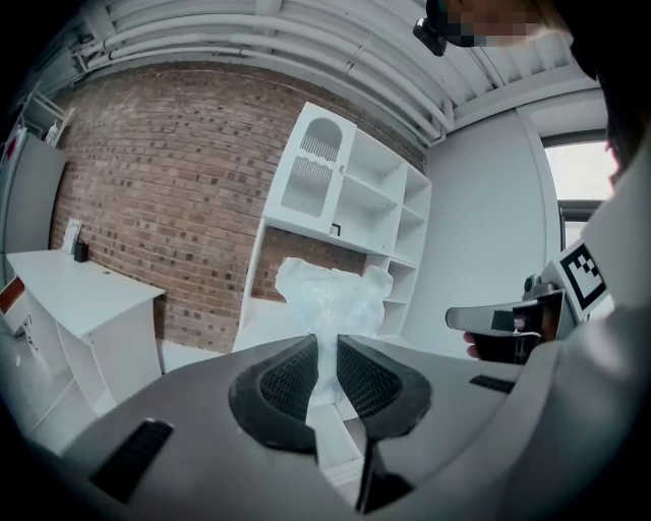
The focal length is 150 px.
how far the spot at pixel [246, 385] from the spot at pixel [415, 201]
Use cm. ~131.7 cm
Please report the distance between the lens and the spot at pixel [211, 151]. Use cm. ~69.2 cm
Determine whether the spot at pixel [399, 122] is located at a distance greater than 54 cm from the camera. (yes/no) yes
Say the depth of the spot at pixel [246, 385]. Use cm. ~4.9 cm
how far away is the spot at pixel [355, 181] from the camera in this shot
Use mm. ~727 mm
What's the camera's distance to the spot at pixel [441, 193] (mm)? ~1148 mm
